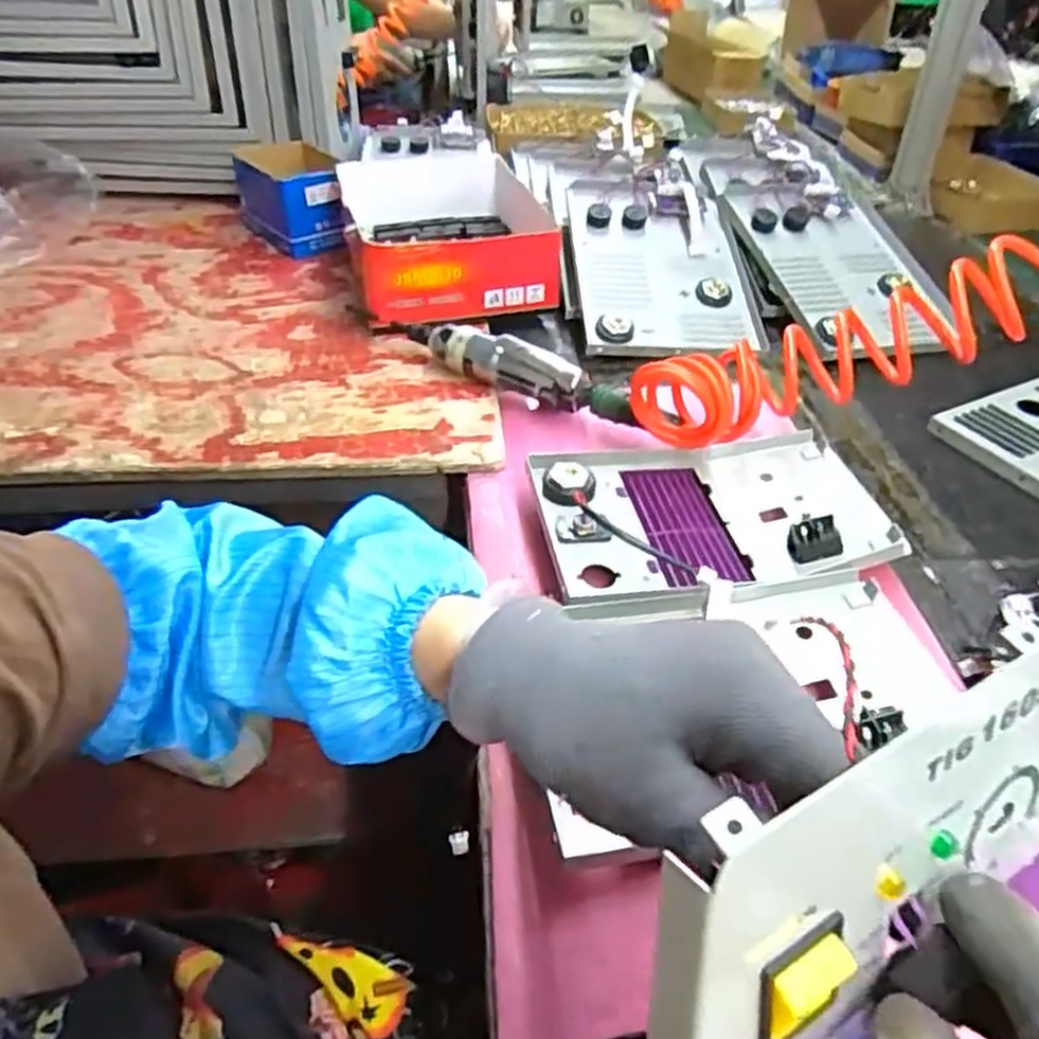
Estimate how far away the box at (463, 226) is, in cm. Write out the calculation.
Endpoints: (350, 258), (560, 230)
Physical span ~ 23.1 cm
Span in the image = sqrt((560 - 350)**2 + (258 - 230)**2) = 212 px
Focal length ~ 820 px
Depth = focal length * physical span / span in the image = 820 * 23.1 / 212 = 89.3 cm
